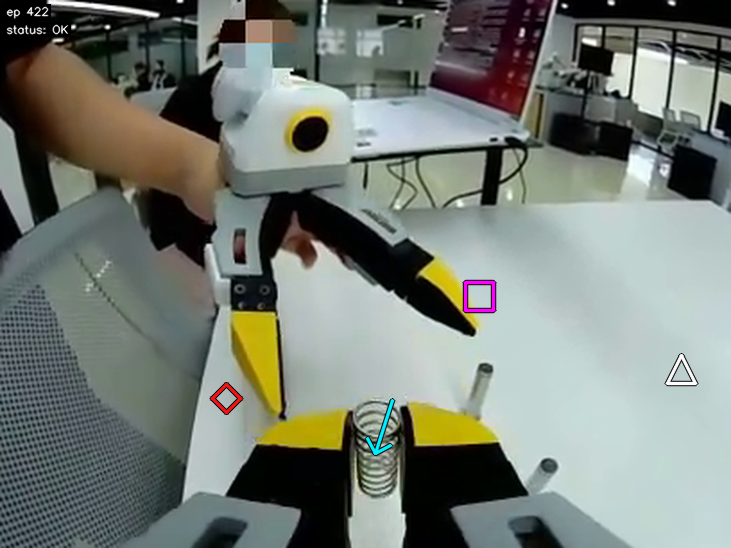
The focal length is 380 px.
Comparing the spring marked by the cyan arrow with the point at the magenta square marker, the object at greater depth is the point at the magenta square marker.
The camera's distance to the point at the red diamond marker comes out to 28.7 cm.
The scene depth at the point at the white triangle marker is 28.5 cm.
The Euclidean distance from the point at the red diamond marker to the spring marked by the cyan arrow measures 21.3 cm.
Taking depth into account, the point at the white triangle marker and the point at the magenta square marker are 25.2 cm apart.
